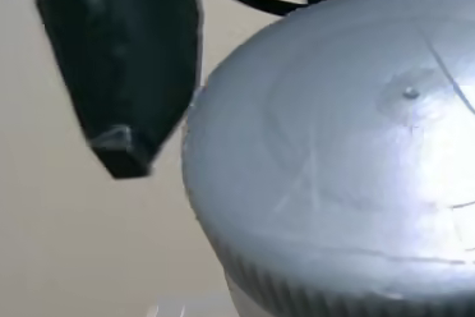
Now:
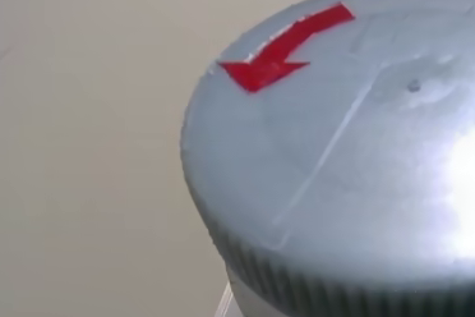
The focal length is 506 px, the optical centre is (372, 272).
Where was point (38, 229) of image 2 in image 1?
out of view
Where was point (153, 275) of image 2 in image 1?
out of view
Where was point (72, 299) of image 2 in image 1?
out of view
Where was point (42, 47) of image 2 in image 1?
out of view
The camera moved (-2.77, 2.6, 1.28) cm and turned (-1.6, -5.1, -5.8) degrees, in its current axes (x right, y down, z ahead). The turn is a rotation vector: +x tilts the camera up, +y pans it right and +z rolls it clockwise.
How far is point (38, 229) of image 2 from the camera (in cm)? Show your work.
Same point in image 1: out of view, so can't triangulate
Depth: about 31.7 cm
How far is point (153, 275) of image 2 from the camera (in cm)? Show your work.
Same point in image 1: out of view, so can't triangulate
Depth: about 29.4 cm
